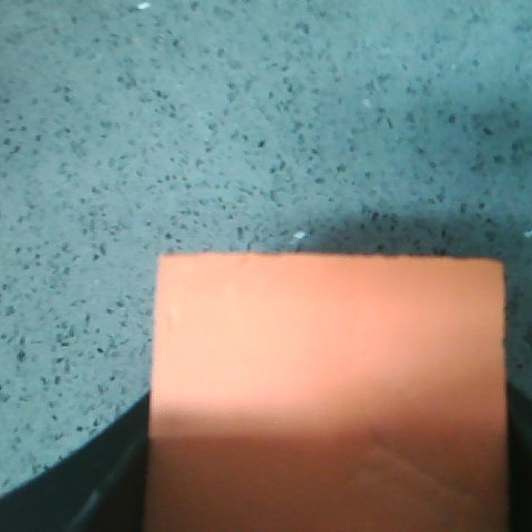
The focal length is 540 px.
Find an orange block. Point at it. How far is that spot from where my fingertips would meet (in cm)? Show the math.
Where the fingertips would meet: at (339, 402), depth ≈ 11.7 cm
Orange block: at (330, 387), depth ≈ 8.0 cm
Ahead = object depth − fingertip depth = 8.0 − 11.7 = -3.7 cm
Right of the fingertips ≈ -0.2 cm
Down from the fingertips ≈ -1.2 cm
Total distance = √(ahead² + right² + down²) = √((-3.7)² + (-0.2)² + (-1.2)²) = 3.9 cm
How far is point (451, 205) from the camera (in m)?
0.16
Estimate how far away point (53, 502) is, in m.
0.06
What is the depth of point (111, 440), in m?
0.08
